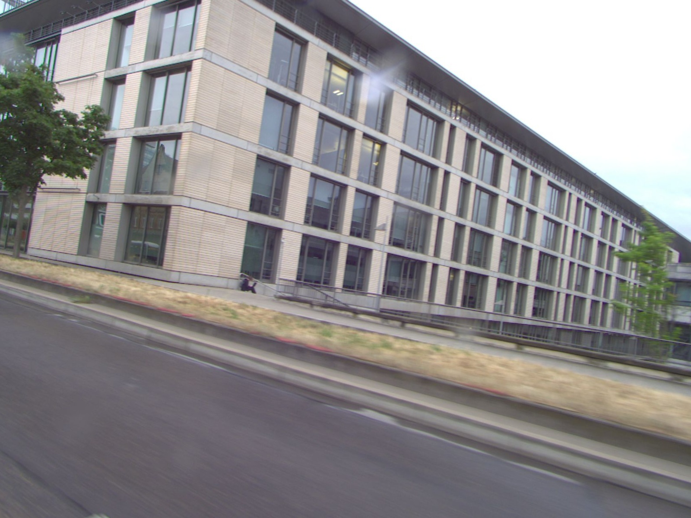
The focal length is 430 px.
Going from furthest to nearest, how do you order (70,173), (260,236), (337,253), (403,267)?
(403,267) > (337,253) > (260,236) > (70,173)

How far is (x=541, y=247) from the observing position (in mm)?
45609

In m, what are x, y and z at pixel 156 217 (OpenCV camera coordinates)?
(-11.09, -2.35, 24.57)

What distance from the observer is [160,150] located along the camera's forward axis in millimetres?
23324

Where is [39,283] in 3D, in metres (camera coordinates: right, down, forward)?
(-7.19, 0.56, 9.72)

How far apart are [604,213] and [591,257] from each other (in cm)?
662

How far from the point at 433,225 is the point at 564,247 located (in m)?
24.0

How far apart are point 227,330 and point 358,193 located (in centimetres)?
2328

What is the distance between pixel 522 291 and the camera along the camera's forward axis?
44.8 metres

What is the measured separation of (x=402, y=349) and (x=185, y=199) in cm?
1617

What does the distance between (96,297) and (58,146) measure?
478 inches

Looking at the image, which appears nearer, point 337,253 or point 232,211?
point 232,211

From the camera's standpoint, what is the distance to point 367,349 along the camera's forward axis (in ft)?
24.9

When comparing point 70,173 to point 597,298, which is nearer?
point 70,173

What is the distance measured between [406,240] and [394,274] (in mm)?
2710

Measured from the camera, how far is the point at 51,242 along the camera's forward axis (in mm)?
26525

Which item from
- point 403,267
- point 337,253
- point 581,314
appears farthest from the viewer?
point 581,314

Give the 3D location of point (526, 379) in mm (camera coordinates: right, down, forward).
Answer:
(2799, 1799, 6695)

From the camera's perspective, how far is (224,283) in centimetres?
2267

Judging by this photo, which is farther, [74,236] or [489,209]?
[489,209]

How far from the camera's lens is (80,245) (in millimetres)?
25032

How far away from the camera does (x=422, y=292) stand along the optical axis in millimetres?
33786

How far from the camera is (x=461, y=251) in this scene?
3691 cm
